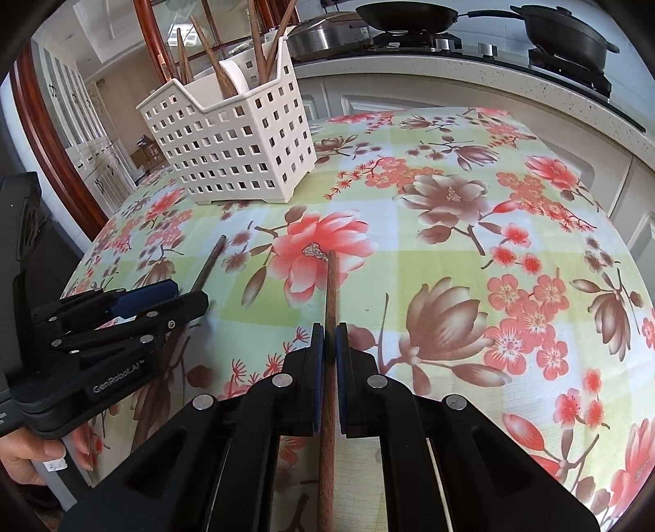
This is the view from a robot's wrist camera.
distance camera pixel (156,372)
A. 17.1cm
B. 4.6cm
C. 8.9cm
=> C.
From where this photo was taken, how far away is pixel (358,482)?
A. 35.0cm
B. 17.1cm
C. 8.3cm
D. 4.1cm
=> C.
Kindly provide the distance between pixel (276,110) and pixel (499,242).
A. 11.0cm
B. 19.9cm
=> B.
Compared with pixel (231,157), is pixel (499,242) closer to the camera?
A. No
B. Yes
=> B.
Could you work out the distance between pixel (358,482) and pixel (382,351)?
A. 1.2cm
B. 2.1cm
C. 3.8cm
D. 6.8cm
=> D.
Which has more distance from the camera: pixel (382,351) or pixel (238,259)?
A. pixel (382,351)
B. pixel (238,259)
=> B.
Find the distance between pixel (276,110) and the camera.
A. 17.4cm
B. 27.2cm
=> A.
